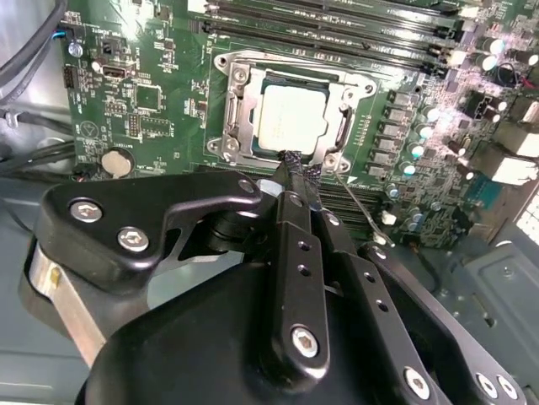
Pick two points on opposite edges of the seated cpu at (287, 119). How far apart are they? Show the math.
Physical span ≈ 4.3 cm
Opposite edges: (260, 115), (326, 125)
Span in the image = sqrt((326 - 260)^2 + (125 - 115)^2) = 67 px
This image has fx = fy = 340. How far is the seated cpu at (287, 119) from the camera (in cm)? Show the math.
Depth = focal length * physical span / span in the image = 340 * 4.3 / 67 = 21.8 cm
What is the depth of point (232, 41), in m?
0.20
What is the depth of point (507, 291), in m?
0.20
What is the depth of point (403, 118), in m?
0.22
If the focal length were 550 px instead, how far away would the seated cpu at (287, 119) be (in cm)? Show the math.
Depth = focal length * physical span / span in the image = 550 * 4.3 / 67 = 35.3 cm
